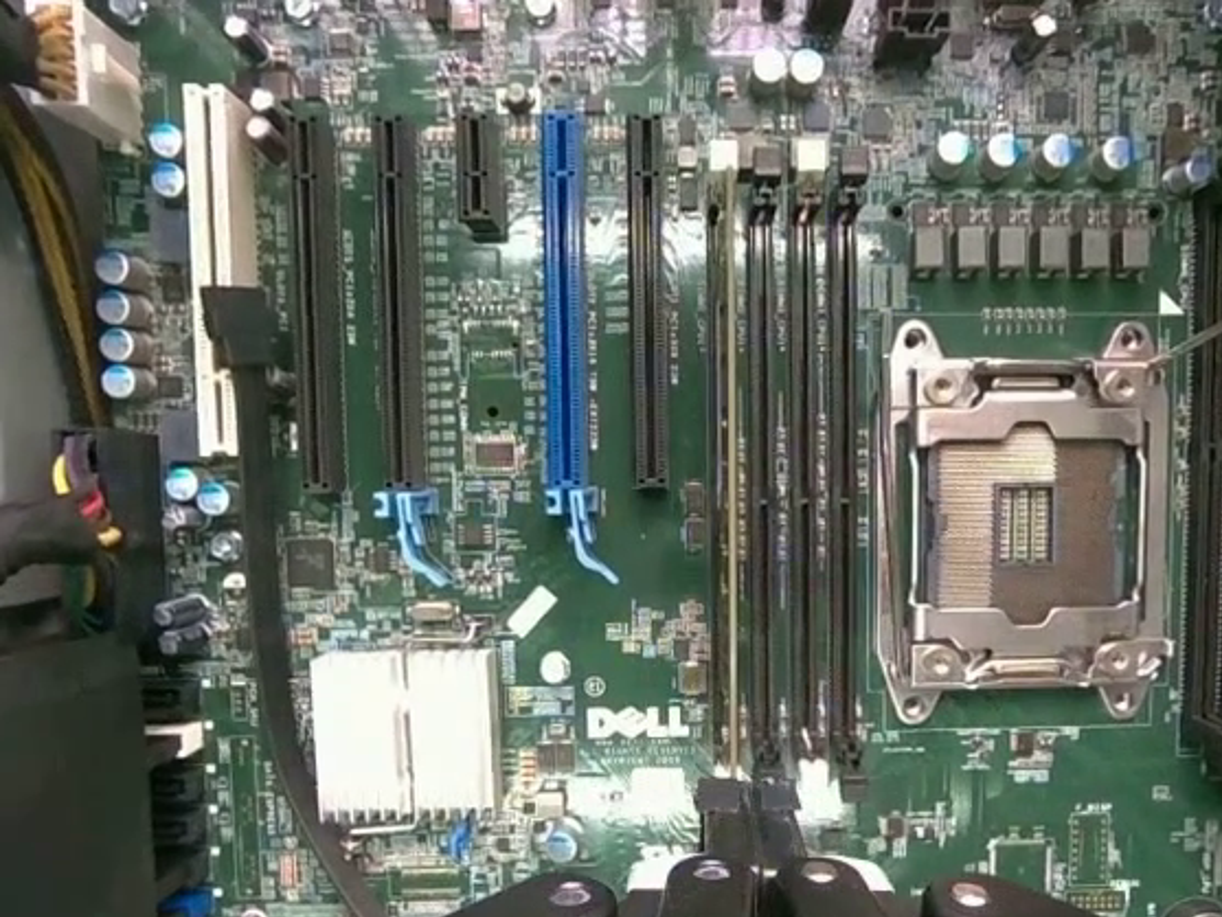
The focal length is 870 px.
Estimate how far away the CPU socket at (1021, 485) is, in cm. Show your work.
Physical span: about 8.4 cm
Edge pixels: (1020, 359), (1023, 686)
Span in pixels = sqrt((1023 - 1020)^2 + (686 - 359)^2) = 327 px
Distance = focal length * physical span / span in pixels = 870 * 8.4 / 327 = 22.3 cm
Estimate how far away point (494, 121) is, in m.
0.210
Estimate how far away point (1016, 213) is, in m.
0.219
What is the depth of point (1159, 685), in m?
0.229
